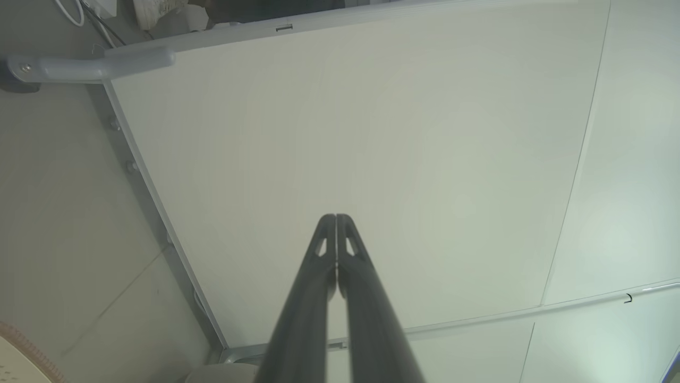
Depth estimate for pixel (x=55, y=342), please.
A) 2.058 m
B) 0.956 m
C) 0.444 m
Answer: C
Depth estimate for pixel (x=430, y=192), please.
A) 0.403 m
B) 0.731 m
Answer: B
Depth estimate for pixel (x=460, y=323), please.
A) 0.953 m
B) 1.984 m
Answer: A
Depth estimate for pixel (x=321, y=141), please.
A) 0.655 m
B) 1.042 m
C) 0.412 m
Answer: A
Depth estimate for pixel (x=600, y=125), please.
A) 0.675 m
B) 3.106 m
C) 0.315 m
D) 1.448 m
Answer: A
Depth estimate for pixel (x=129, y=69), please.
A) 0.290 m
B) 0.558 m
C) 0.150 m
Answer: B
